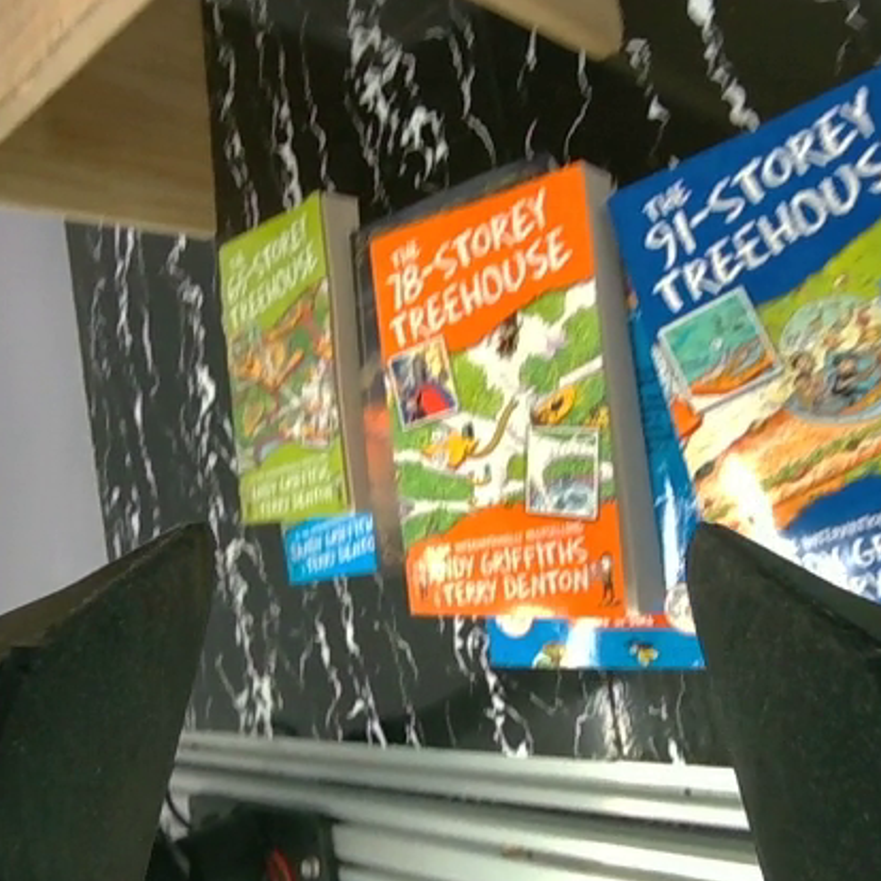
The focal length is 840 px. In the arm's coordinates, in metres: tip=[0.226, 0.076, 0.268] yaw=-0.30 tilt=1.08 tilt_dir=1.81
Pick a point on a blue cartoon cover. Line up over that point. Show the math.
Blue cartoon cover: pixel (871, 422)
Spot straight below the gripper: (869, 478)
Gap right in the image ≈ 0.001 m
Gap up in the image ≈ 0.021 m
Image right, in the arm's axes = (cos(yaw), sin(yaw)) = (cos(-0.30), sin(-0.30)) = (0.955, -0.296)
Image up, in the arm's axes = (-sin(yaw), cos(yaw)) = (0.296, 0.955)
Move = gap right * image right + gap up * image up = 0.001 * (0.955, -0.296) + 0.021 * (0.296, 0.955) = (0.007, 0.020) m
Target = tip + move = (0.226, 0.076) + (0.007, 0.020) = (0.233, 0.096) m
Distance to move = sqrt(0.007^2 + 0.020^2) = 0.021 m
Already lined up (within 0.02 m)? 0.021 >= 0.02, so no
